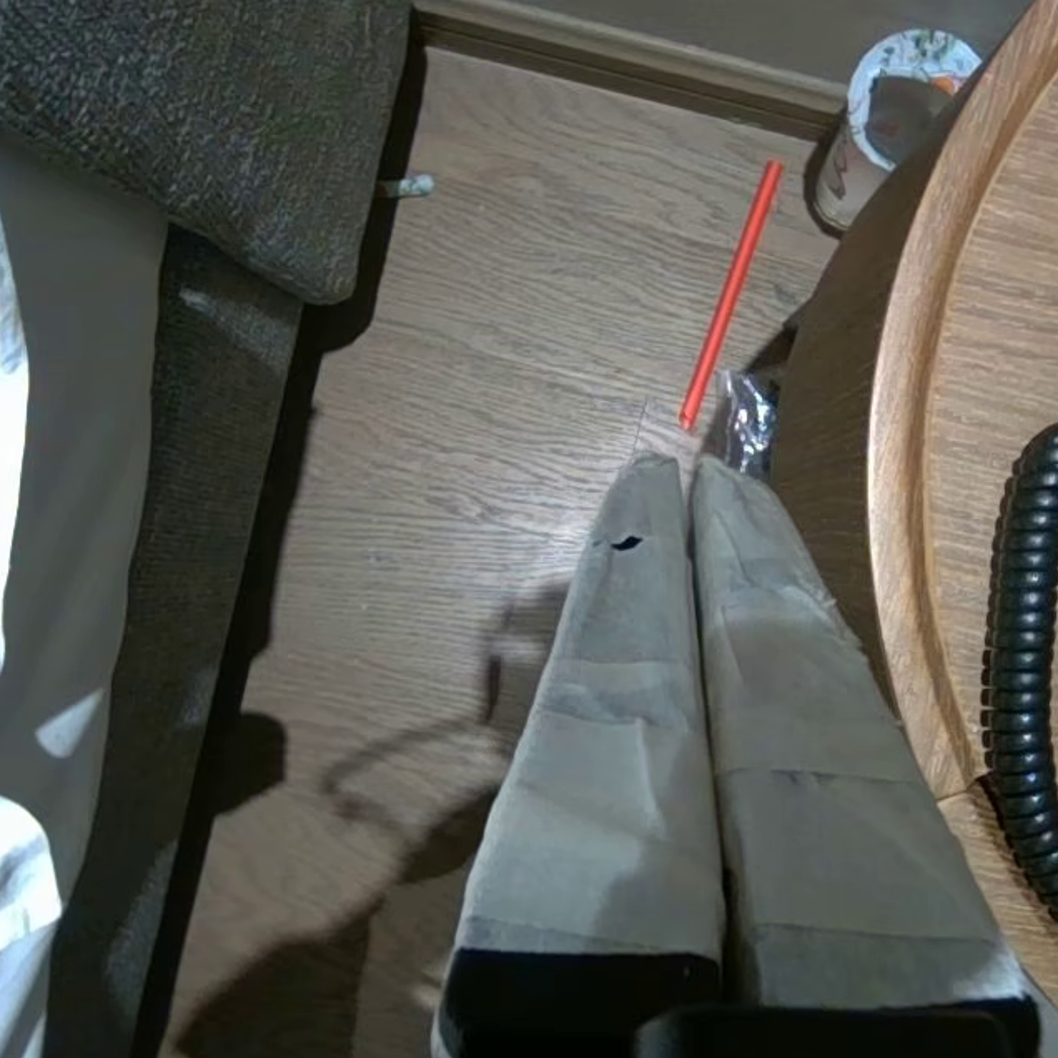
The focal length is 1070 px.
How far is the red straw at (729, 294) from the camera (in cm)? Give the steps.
Actual size ≈ 24.2 cm
Edge pixels: (683, 428), (777, 160)
Apparent size = √((777 − 683)² + (428 − 160)²) = 284 px
Distance from the camera = focal length × actual size ÷ apparent size = 1070 × 24.2 ÷ 284 = 91.2 cm
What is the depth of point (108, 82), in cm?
37.6
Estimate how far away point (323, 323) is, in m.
0.90
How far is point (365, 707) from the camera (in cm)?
90.5
